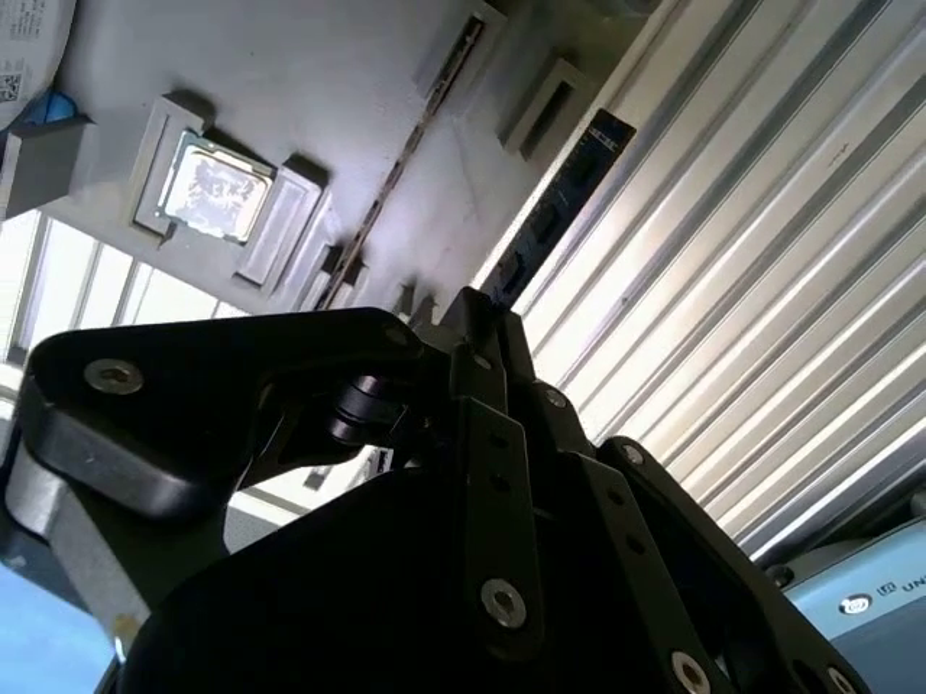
* **the ram end-to-end length (cm):** 5
